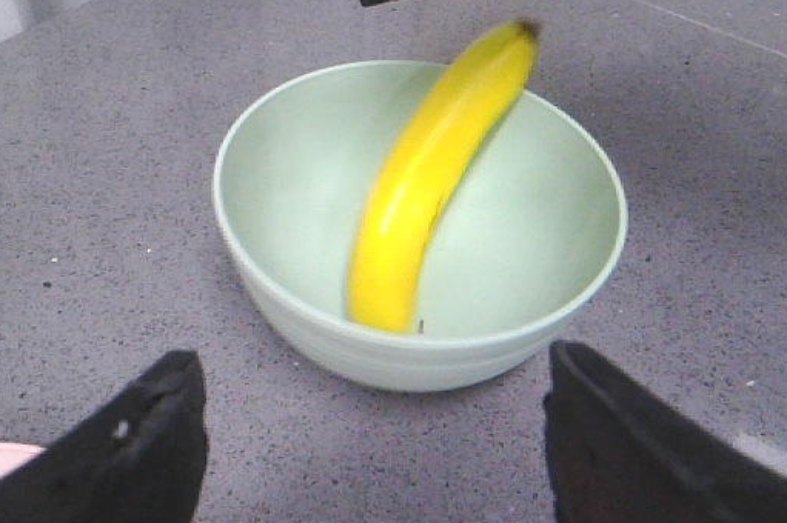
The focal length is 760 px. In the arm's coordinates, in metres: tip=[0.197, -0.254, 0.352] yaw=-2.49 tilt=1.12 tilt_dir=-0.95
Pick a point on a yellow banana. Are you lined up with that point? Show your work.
Yellow banana: at (428, 169)
Going straight down, the gripper lands: below the picture
Gap right in the picture ≈ 0.041 m
Gap up in the picture ≈ 0.222 m
Picture right, in the arm's axes = (cos(yaw), sin(yaw)) = (cos(-2.49), sin(-2.49)) = (-0.795, -0.606)
Picture up, in the arm's axes = (-sin(yaw), cos(yaw)) = (0.606, -0.795)
Move = gap right * picture right + gap up * picture up = 0.041 * (-0.795, -0.606) + 0.222 * (0.606, -0.795) = (0.102, -0.201) m
New position = tip + move = (0.197, -0.254) + (0.102, -0.201) = (0.299, -0.455) m
Length of the move = sqrt(0.102^2 + (-0.201)^2) = 0.225 m
Lined up (within 0.02 m)? 0.225 >= 0.02, so no
